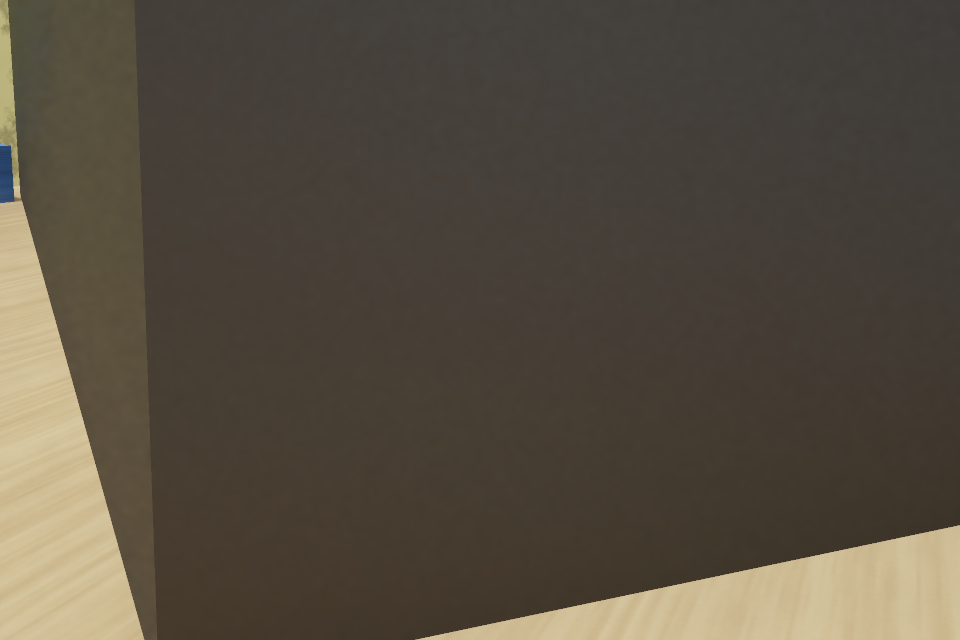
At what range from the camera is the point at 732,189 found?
12.8 centimetres

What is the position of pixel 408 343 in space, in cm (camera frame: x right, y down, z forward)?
(-0.8, 0.3, 11.5)

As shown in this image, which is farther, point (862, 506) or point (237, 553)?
point (862, 506)

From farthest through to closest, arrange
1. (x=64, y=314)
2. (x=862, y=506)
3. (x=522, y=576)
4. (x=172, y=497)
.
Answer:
(x=64, y=314) → (x=862, y=506) → (x=522, y=576) → (x=172, y=497)

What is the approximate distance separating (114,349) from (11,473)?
5.0cm

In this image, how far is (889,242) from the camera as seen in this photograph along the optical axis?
0.14m

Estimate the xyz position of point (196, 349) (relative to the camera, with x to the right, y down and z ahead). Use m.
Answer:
(-0.029, 0.003, 0.105)

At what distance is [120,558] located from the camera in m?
0.14

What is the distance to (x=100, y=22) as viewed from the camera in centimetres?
12.1

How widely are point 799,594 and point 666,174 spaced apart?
6.0 cm

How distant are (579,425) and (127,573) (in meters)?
0.06

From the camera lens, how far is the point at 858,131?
0.14 meters

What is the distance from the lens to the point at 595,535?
132 millimetres

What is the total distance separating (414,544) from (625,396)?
0.03m

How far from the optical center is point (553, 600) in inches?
5.20

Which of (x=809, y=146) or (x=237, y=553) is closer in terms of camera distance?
(x=237, y=553)

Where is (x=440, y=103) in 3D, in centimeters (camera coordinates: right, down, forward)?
(-0.4, -2.3, 10.9)

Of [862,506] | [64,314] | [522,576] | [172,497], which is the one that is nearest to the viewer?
[172,497]

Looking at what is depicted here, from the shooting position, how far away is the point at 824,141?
0.436ft

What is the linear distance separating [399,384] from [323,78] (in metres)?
0.03

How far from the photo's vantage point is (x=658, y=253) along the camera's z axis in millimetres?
126

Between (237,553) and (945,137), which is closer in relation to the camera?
(237,553)

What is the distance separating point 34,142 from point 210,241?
225 mm
